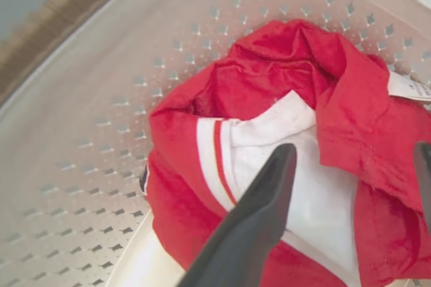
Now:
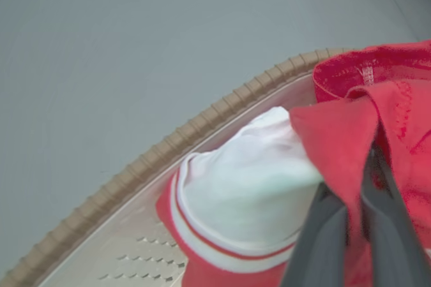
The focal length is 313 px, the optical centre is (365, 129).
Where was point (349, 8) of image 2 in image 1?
out of view
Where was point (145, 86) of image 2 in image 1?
hidden
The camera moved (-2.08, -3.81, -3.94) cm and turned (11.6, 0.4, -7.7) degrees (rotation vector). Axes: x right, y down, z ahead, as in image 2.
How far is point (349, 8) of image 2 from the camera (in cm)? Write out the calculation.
In image 1: out of view, so can't triangulate
Depth ≈ 41.9 cm
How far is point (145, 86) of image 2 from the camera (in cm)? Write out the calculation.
In image 1: hidden, so can't triangulate
Depth ≈ 32.5 cm
